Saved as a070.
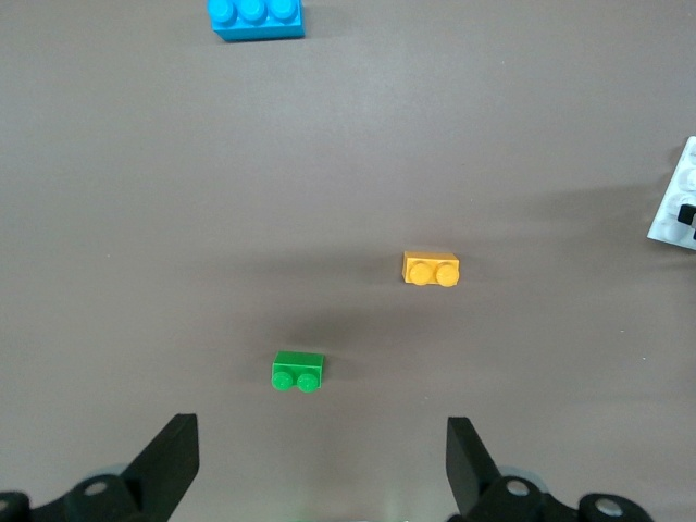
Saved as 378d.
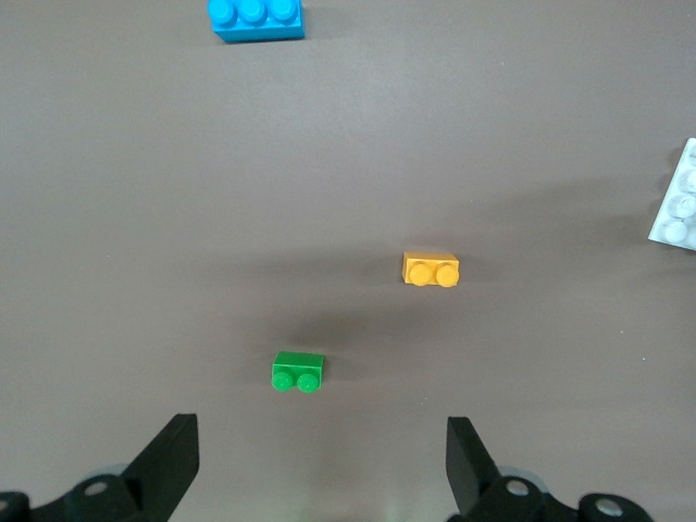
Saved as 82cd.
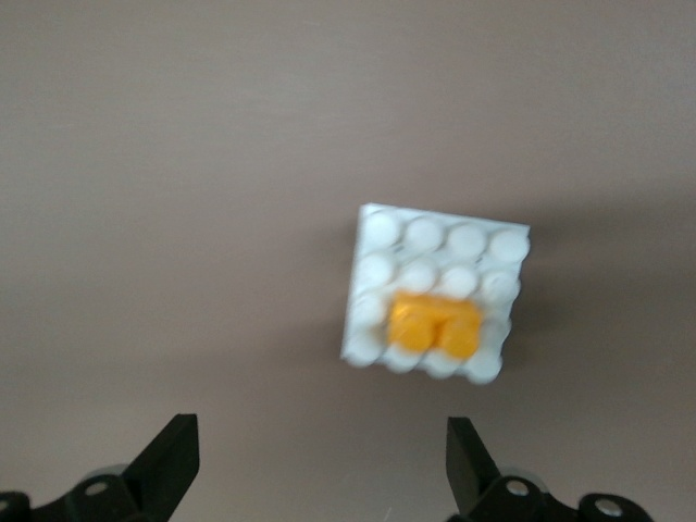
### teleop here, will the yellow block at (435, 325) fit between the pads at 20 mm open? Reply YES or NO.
NO

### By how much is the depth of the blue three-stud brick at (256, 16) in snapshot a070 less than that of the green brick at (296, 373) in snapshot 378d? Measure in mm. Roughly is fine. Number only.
106

